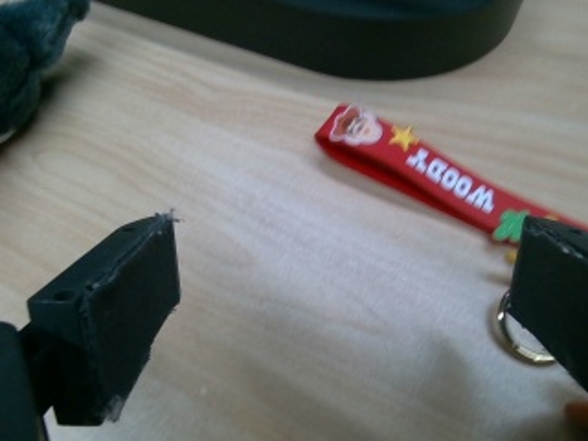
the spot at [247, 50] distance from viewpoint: 7.6 inches.
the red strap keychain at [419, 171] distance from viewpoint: 5.3 inches.
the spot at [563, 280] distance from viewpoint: 2.9 inches.
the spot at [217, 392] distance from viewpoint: 4.4 inches.
